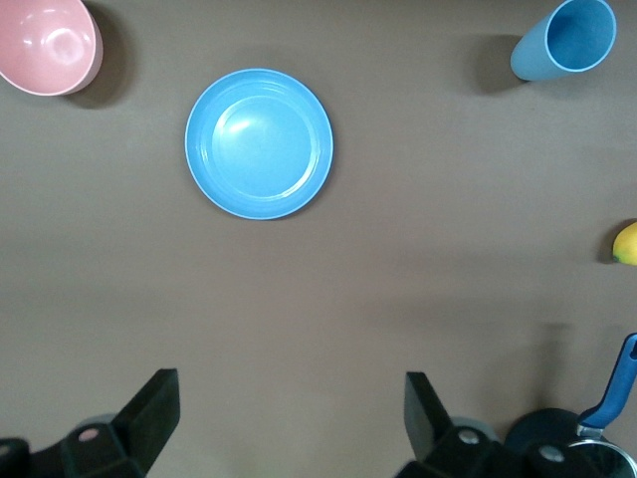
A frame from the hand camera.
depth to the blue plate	21 inches
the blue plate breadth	8 inches
